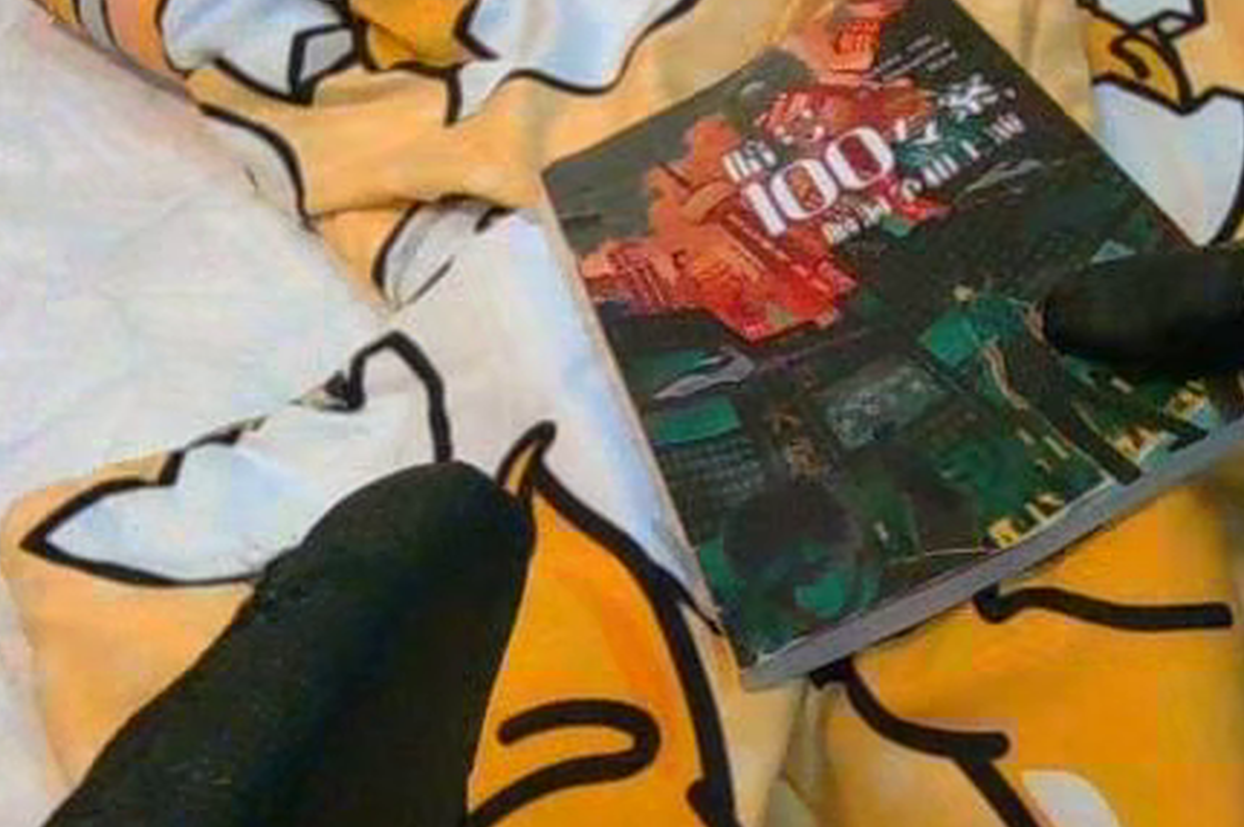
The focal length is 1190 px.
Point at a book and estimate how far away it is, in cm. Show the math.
Location: (823, 250)
Edges: (648, 447), (1124, 177)
Size in the image = sqrt((1124 - 648)^2 + (447 - 177)^2) = 547 px
Physical size: about 14.0 cm
Depth = focal length * physical size / size in the image = 1190 * 14.0 / 547 = 30.5 cm
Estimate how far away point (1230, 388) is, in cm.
26.1
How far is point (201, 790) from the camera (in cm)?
6.1
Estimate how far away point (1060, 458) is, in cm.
26.6
